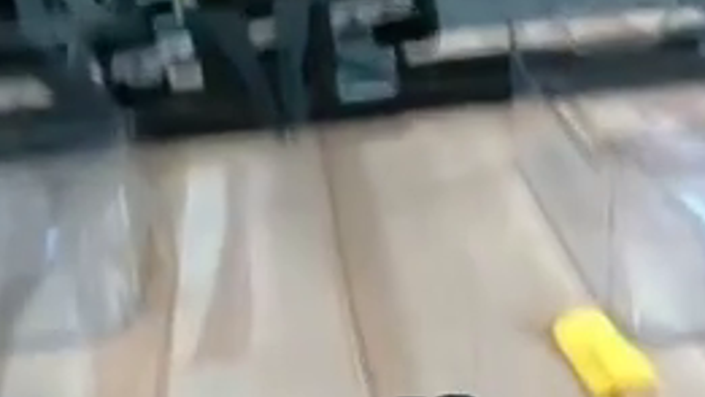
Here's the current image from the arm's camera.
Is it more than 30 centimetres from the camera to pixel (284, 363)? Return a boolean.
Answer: True
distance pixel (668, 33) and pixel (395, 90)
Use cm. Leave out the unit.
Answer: 23.8
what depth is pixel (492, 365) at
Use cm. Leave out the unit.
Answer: 43.6
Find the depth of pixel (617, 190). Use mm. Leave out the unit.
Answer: 404
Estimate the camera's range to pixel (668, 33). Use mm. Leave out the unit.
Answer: 751
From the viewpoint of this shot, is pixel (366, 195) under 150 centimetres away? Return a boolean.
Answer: True
